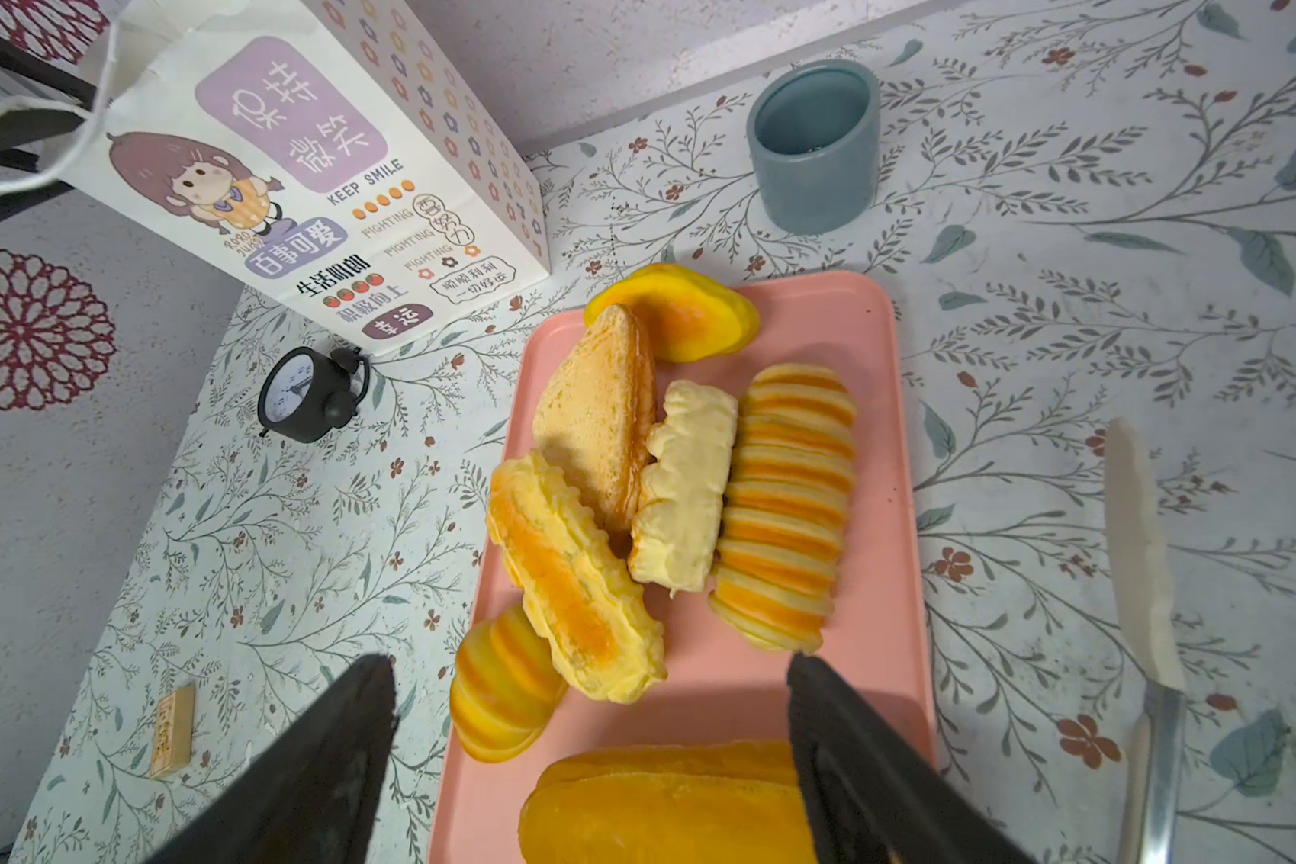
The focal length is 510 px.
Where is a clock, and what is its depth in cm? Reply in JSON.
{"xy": [314, 389], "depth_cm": 49.8}
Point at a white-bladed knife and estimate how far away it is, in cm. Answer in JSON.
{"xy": [1168, 716], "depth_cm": 18.3}
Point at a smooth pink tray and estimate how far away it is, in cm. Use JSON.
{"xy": [721, 697], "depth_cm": 28.0}
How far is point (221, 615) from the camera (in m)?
0.490
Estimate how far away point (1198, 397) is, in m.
0.242
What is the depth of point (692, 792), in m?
0.223
